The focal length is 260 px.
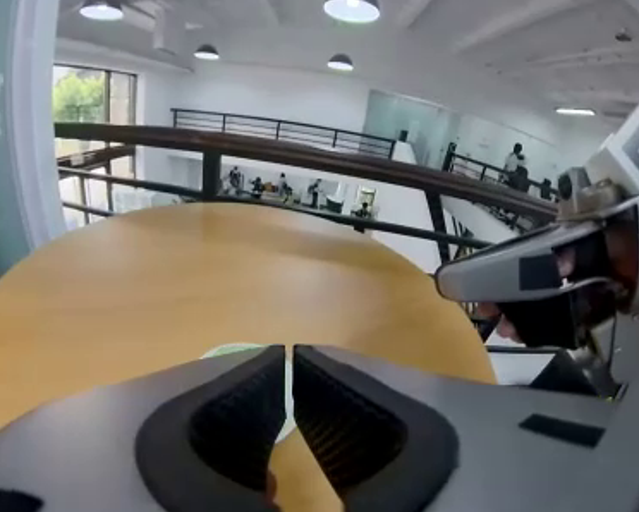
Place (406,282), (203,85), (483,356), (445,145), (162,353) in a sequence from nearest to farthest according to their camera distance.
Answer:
1. (162,353)
2. (483,356)
3. (406,282)
4. (203,85)
5. (445,145)

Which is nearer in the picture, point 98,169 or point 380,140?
point 98,169

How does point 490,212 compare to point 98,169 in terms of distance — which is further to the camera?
point 490,212

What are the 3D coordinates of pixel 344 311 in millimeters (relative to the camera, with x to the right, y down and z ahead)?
(47, 105, 490)

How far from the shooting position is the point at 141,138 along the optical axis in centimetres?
76.1

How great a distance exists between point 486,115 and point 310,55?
4.685 metres

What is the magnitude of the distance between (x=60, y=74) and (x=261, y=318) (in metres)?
5.479

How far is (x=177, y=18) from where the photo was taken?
263.4cm

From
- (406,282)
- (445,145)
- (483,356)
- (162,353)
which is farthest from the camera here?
(445,145)

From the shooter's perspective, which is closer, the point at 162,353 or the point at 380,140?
the point at 162,353

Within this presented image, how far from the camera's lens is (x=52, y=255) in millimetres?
395

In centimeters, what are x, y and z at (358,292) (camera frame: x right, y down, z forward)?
(8.2, 7.8, 55.2)

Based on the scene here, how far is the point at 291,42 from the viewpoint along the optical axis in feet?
14.907

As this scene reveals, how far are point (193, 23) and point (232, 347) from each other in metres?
5.693

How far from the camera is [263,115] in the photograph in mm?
5430

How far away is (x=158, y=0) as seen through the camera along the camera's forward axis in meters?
2.127

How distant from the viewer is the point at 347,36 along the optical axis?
14.802 ft

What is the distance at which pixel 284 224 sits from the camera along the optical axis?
2.556ft

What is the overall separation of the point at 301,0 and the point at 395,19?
2040 millimetres

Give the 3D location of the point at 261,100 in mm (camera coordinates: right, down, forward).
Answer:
(-1280, -3601, 5233)

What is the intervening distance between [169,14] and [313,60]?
3268 mm

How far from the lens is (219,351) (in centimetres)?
35.0

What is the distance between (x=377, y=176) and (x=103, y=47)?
17.516ft
